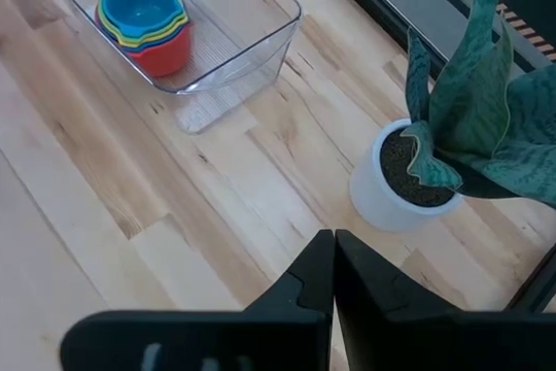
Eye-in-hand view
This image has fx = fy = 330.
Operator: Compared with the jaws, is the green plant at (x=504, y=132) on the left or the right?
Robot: Right
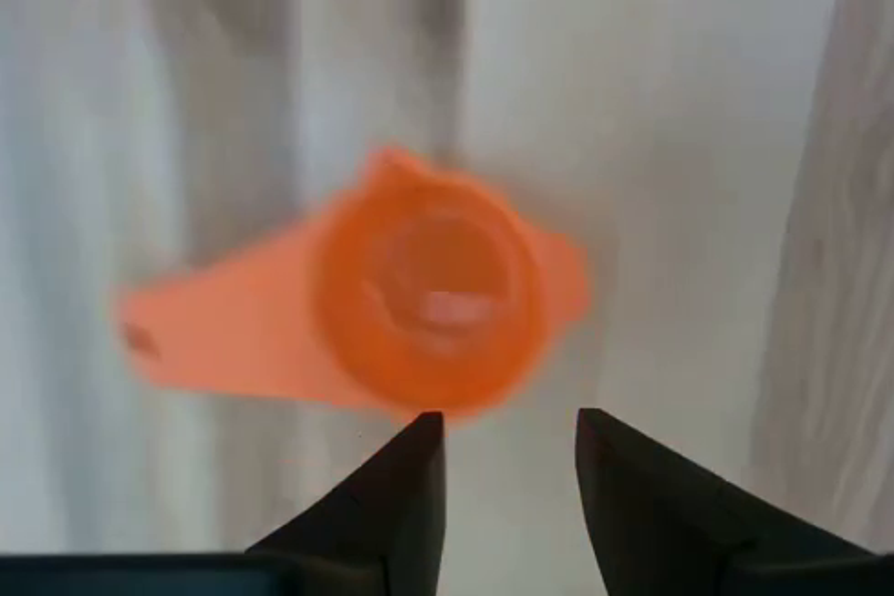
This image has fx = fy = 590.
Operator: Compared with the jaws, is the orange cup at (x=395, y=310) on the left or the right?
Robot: Left
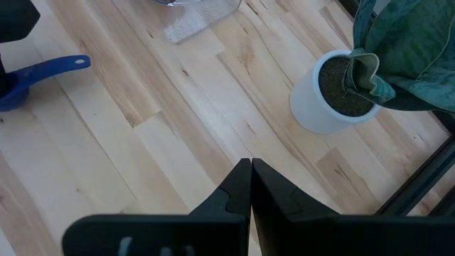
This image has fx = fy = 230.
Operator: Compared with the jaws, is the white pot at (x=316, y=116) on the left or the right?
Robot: Right
